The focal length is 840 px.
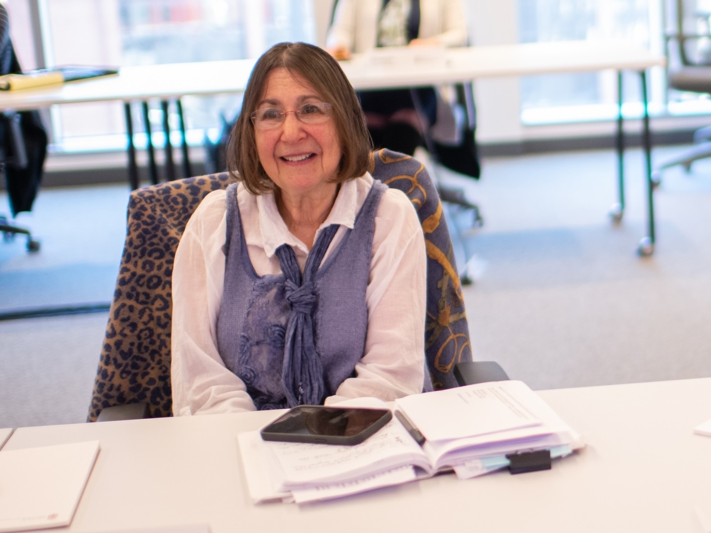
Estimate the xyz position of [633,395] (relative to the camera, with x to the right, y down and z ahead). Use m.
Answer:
(0.39, 0.18, 1.18)

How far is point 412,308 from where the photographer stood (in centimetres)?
141

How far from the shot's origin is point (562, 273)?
3.44 m

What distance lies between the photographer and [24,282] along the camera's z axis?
3578mm

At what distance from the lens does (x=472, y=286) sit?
3338 millimetres

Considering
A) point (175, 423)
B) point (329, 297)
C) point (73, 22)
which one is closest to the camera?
point (175, 423)

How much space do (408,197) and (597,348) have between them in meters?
1.41

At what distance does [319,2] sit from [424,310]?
4111mm

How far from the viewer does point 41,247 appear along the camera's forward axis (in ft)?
13.4

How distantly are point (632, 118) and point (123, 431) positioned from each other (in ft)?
16.6

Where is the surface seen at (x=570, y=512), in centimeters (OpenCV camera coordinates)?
(23, 27, 92)

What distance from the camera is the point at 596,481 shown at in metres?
0.98

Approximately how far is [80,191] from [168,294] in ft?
13.2

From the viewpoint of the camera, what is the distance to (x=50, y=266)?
3763 millimetres

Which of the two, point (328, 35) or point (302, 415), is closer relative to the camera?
point (302, 415)

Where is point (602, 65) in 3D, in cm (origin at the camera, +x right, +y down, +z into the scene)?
(92, -75, 318)

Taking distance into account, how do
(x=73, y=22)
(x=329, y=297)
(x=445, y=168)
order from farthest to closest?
1. (x=73, y=22)
2. (x=445, y=168)
3. (x=329, y=297)

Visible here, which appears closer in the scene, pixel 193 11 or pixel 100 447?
pixel 100 447

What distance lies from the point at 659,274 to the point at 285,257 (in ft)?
7.54

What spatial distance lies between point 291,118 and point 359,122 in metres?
0.13

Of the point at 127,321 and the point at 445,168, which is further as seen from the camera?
the point at 445,168

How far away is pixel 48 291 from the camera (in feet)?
11.3

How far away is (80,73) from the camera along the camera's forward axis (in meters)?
3.41
